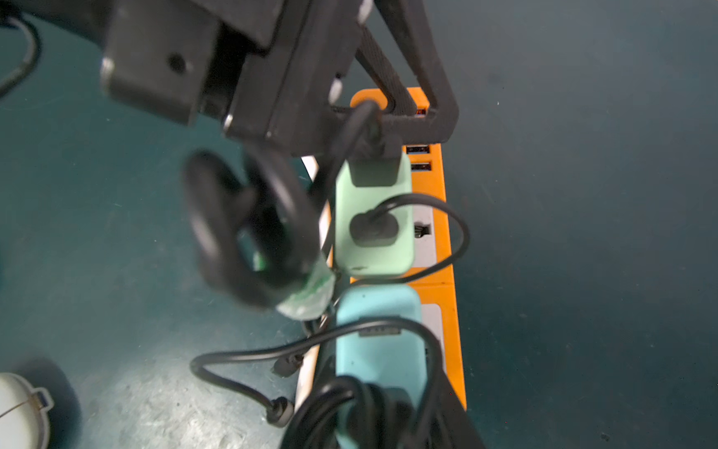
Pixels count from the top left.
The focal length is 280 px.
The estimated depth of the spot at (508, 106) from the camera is 192 mm.
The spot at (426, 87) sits 87 mm from the camera.
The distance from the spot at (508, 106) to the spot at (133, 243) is 266 mm.
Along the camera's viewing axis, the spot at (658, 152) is 177 mm out.
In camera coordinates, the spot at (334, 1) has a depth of 64 mm.
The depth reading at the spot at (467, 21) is 214 mm.
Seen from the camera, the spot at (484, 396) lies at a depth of 148 mm.
